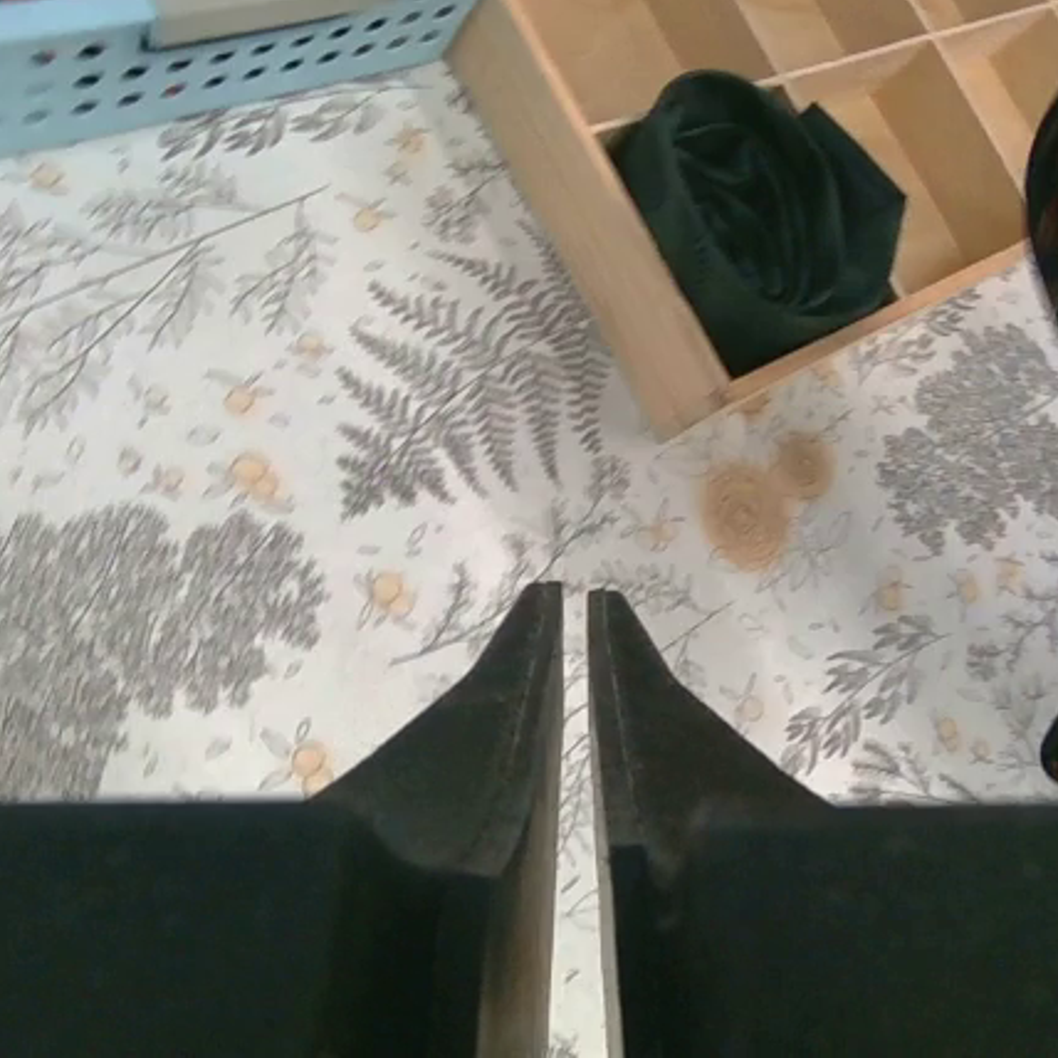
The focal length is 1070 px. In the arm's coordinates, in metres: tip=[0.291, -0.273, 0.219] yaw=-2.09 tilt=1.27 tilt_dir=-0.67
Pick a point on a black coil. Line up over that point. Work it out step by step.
Black coil: pixel (765, 206)
Where the gripper would land: (275, 756)
Offset right in the image ≈ 0.163 m
Offset up in the image ≈ 0.225 m
Image right, in the arm's axes = (cos(yaw), sin(yaw)) = (cos(-2.09), sin(-2.09)) = (-0.496, -0.868)
Image up, in the arm's axes = (-sin(yaw), cos(yaw)) = (0.868, -0.496)
Move = offset right × image right + offset up × image up = 0.163 × (-0.496, -0.868) + 0.225 × (0.868, -0.496) = (0.114, -0.253) m
Goal = tip + move = (0.291, -0.273) + (0.114, -0.253) = (0.405, -0.526) m
Distance to move = √(0.114² + (-0.253)²) = 0.277 m
Lined up before the move (within 0.02 m)? 0.277 ≥ 0.02, so no
